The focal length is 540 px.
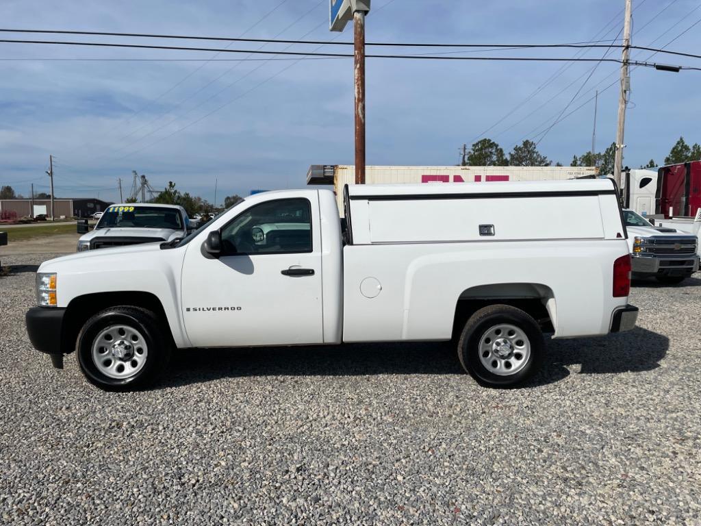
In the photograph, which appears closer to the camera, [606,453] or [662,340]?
[606,453]

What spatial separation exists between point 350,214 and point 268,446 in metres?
2.09

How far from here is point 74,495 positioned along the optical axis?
3.18 meters

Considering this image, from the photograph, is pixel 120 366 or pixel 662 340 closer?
pixel 120 366

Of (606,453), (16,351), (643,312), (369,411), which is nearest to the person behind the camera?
(606,453)

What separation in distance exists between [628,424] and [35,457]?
170 inches

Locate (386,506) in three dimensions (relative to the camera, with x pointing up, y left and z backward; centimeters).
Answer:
(-138, -20, -306)

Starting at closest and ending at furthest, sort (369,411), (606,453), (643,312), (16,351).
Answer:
1. (606,453)
2. (369,411)
3. (16,351)
4. (643,312)

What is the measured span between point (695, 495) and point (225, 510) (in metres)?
2.72

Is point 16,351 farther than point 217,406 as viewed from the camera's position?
Yes

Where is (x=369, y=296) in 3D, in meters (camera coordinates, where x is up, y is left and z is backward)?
(-0.29, -0.17, -4.78)

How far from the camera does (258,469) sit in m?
3.48

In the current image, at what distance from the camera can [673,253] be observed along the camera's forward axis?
11.2 m

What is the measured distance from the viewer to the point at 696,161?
14.2 metres

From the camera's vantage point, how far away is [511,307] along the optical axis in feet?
16.1

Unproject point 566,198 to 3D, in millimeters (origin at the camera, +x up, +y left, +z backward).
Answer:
(578, -1952, -4879)

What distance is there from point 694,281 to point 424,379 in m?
10.2

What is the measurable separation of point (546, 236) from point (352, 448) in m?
2.57

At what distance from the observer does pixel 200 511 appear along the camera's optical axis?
301 centimetres

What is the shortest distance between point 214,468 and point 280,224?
2221 millimetres

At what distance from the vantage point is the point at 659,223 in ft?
44.8

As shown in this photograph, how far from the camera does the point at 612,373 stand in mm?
5438

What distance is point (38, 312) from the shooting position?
476 centimetres
